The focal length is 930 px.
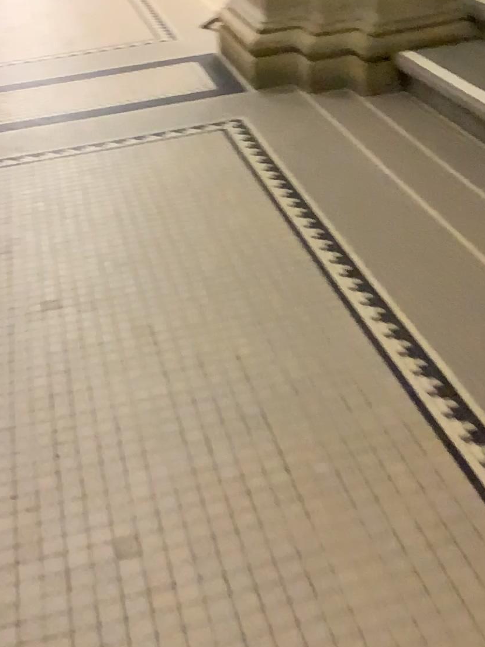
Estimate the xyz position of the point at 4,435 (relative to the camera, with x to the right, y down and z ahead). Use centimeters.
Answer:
(-51, 24, 200)

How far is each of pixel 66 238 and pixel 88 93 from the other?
154 centimetres

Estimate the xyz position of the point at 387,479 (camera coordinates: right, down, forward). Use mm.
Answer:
(269, 289, 1806)

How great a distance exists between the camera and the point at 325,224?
2756 mm

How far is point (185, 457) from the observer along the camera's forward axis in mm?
1895

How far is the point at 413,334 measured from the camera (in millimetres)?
2207

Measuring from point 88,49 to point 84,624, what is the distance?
3.79 meters

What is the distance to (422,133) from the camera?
3.35m

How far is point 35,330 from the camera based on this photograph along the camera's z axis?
7.77 feet

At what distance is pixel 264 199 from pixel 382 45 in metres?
1.17

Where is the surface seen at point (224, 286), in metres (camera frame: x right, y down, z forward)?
(-0.05, -0.10, 2.49)

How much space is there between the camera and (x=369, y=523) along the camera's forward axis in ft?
5.62

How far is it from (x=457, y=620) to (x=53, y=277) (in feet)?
4.94

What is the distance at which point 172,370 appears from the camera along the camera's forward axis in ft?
7.12

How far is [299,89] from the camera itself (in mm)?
3846

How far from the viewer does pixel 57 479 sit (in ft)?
6.10

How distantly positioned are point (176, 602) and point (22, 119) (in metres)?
2.80
